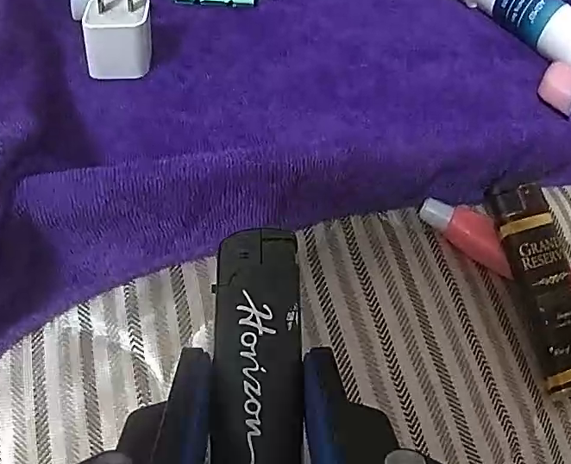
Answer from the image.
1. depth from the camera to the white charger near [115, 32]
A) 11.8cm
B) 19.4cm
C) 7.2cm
B)
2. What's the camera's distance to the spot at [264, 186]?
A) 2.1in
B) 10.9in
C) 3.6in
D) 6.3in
D)
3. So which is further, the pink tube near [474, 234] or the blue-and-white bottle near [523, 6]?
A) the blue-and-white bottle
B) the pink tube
A)
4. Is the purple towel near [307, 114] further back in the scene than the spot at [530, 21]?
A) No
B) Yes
A)
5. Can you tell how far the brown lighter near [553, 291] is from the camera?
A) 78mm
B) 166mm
B)
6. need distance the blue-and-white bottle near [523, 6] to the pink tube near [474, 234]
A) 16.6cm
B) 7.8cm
A)
